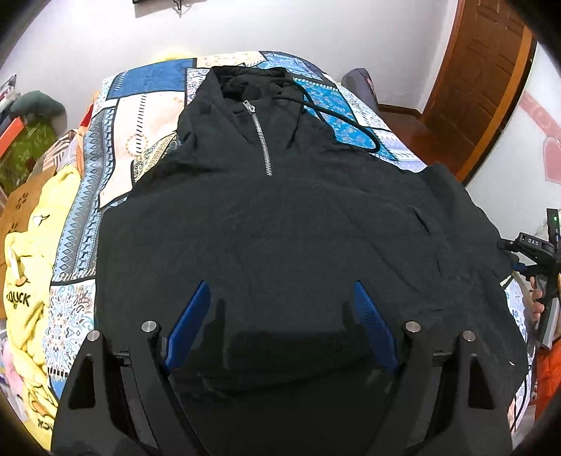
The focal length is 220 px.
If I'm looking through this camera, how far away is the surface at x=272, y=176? 23.1 centimeters from the camera.
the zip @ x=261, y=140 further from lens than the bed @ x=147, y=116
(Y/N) N
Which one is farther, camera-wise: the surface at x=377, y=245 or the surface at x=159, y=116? I'd go with the surface at x=159, y=116.
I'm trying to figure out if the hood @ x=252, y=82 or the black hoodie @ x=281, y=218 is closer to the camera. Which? Should be the black hoodie.
